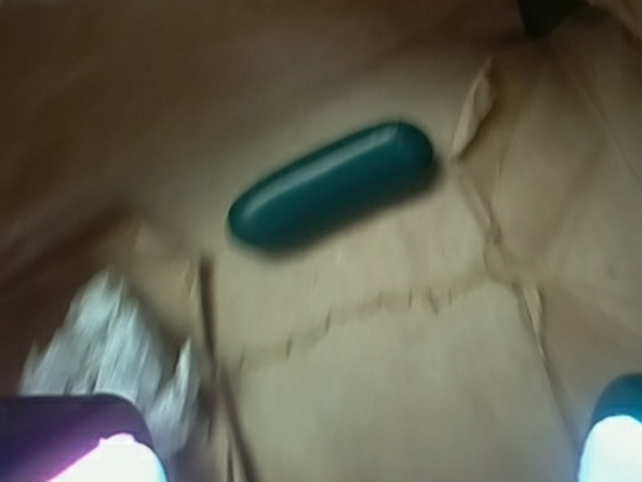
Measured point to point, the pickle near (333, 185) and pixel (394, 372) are 6.5 cm apart.
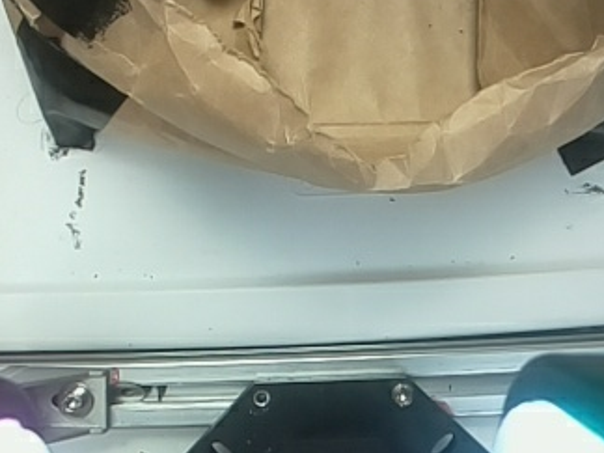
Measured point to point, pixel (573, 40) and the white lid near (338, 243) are 14.6 cm apart.
